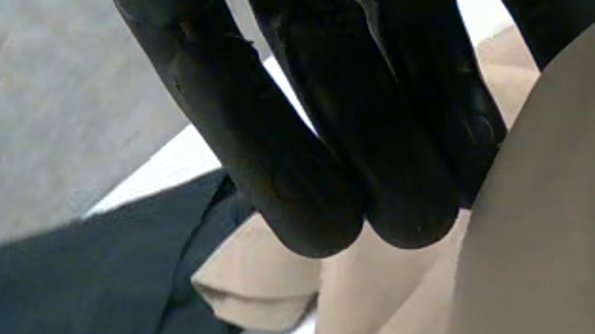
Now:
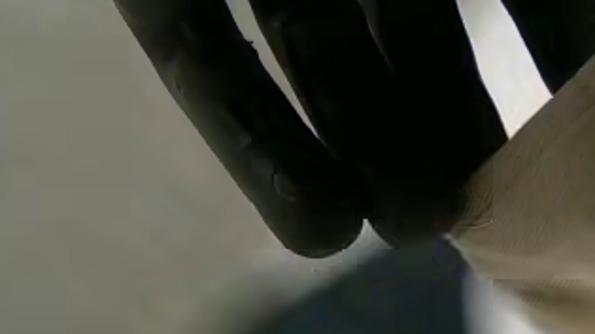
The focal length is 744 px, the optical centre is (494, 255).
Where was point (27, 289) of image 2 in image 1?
out of view
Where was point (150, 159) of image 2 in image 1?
out of view
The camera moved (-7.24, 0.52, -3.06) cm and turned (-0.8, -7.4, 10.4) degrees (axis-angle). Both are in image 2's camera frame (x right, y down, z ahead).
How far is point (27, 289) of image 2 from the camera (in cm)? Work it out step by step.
In image 1: out of view, so can't triangulate
Depth by eye ≈ 62.2 cm
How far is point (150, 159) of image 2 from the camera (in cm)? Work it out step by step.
In image 1: out of view, so can't triangulate
Depth by eye ≈ 64.7 cm
